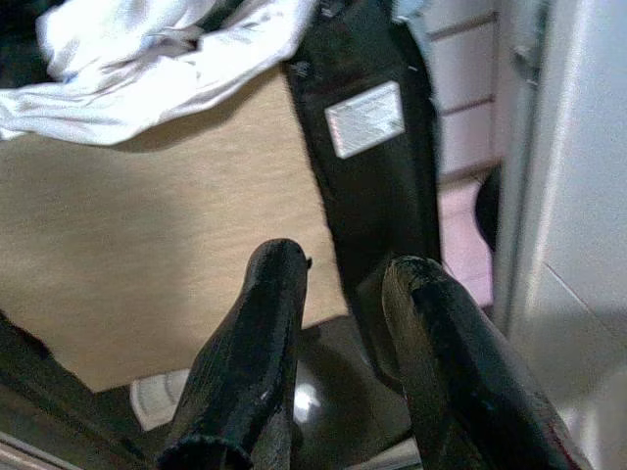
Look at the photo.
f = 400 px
depth check: pixel (x=91, y=275) beyond pixel (x=574, y=127)?

yes

What is the depth value of pixel (x=223, y=55)?

about 28 cm

distance from camera to pixel (x=613, y=46)?

about 24 cm

Pixel (x=223, y=55) from pixel (x=91, y=275), distance?

about 23 cm

What is the distance between the camera and pixel (x=532, y=150)?

about 33 cm

Quick one: depth of pixel (x=70, y=170)?

about 31 cm

What's the depth to pixel (x=137, y=306)?

about 39 cm

